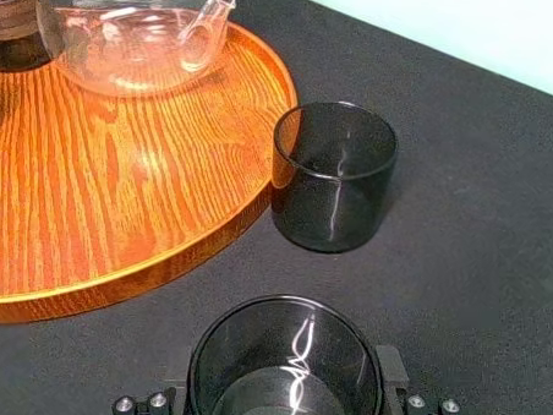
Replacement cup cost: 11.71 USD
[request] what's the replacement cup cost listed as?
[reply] The replacement cup cost is 11.71 USD.
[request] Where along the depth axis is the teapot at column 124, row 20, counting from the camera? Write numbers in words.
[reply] Three hundred twenty-four millimetres
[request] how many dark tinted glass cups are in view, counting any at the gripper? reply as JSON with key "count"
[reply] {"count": 2}
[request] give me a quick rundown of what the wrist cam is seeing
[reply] A round orange-brown wooden tray sits on a dark tabletop with a clear glass vessel with a spout on it. A dark smoky glass cup stands right beside the tray. Another dark glass is at the bottom of the view, between the gripper parts.
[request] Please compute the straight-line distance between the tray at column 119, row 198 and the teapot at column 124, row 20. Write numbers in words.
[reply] One hundred twenty-four millimetres
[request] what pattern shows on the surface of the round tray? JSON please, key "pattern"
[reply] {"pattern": "wood grain"}
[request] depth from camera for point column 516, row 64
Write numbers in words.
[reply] Three hundred ninety millimetres
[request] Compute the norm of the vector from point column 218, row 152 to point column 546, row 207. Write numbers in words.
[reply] Two hundred ten millimetres
